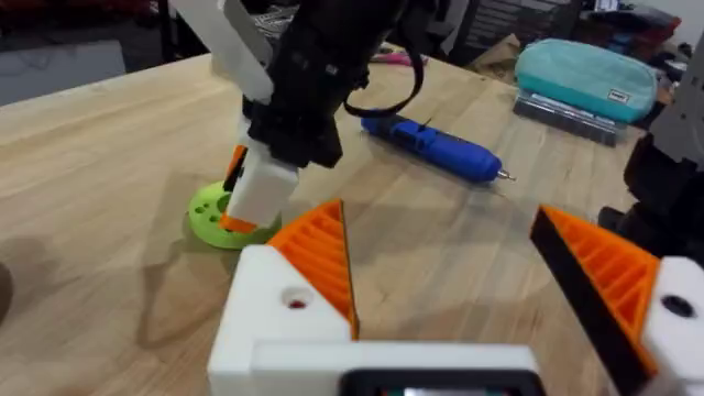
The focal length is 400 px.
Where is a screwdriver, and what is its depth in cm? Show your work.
Location: (446, 150)
Endpoints: (432, 162), (446, 133)
Span in the image = √((446 − 432)² + (162 − 133)²) = 32 px
True span ≈ 4.3 cm
Depth = focal length × true span ÷ span in the image = 400 × 4.3 ÷ 32 = 53.8 cm
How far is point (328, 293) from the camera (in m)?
0.162
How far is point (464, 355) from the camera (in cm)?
11.4
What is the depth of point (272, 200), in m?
0.294
